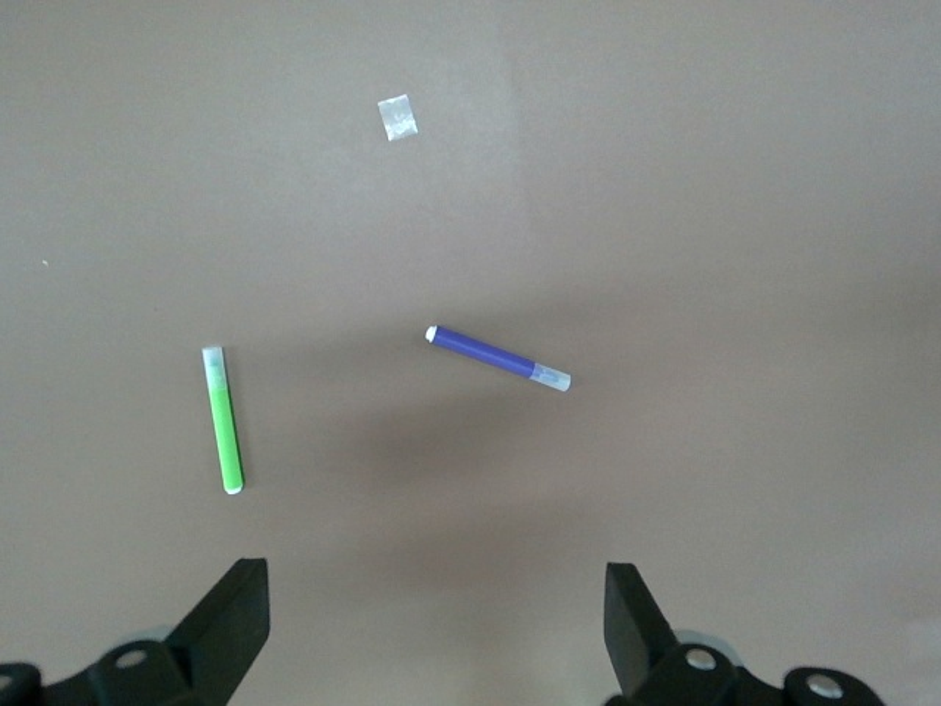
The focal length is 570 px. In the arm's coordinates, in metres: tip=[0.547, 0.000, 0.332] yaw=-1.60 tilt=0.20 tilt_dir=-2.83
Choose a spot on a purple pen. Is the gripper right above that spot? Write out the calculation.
Purple pen: pixel (499, 359)
Where the gripper would land: (436, 329)
Offset right in the picture ≈ 0.053 m
Offset up in the picture ≈ -0.027 m
Picture right, in the arm's axes = (cos(yaw), sin(yaw)) = (cos(-1.60), sin(-1.60)) = (-0.029, -1.000)
Picture up, in the arm's axes = (-sin(yaw), cos(yaw)) = (1.000, -0.029)
Move = offset right × picture right + offset up × picture up = 0.053 × (-0.029, -1.000) + (-0.027) × (1.000, -0.029) = (-0.029, -0.052) m
Goal = tip + move = (0.547, 0.000) + (-0.029, -0.052) = (0.518, -0.052) m
Distance to move = √((-0.029)² + (-0.052)²) = 0.060 m
Lined up (within 0.02 m)? 0.060 ≥ 0.02, so no
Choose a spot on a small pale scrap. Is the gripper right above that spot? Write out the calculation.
Small pale scrap: pixel (397, 118)
Where the gripper would land: (436, 329)
Offset right in the picture ≈ -0.024 m
Offset up in the picture ≈ 0.165 m
Picture right, in the arm's axes = (cos(yaw), sin(yaw)) = (cos(-1.60), sin(-1.60)) = (-0.029, -1.000)
Picture up, in the arm's axes = (-sin(yaw), cos(yaw)) = (1.000, -0.029)
Move = offset right × picture right + offset up × picture up = -0.024 × (-0.029, -1.000) + 0.165 × (1.000, -0.029) = (0.166, 0.019) m
Goal = tip + move = (0.547, 0.000) + (0.166, 0.019) = (0.713, 0.019) m
Distance to move = √(0.166² + 0.019²) = 0.167 m
Lined up (within 0.02 m)? 0.167 ≥ 0.02, so no
